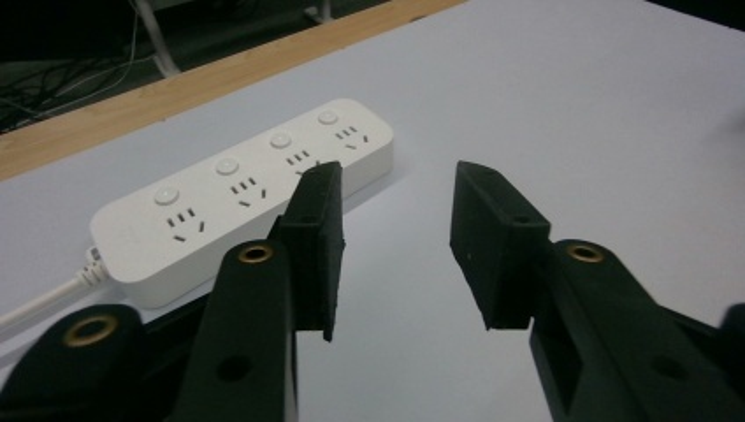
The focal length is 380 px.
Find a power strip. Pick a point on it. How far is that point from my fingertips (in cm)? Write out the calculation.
Where the fingertips would meet: pixel (389, 194), depth ≈ 10.8 cm
Power strip: pixel (166, 231), depth ≈ 22.3 cm
Ahead = object depth − fingertip depth = 22.3 − 10.8 = 11.5 cm
Right of the fingertips ≈ -12.6 cm
Down from the fingertips ≈ 1.6 cm
Straight-line distance = √(ahead² + right² + down²) = √(11.5² + (-12.6)² + 1.6²) = 17.1 cm
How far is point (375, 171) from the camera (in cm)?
28.7
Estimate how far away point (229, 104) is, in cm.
35.4
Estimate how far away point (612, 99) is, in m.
0.376
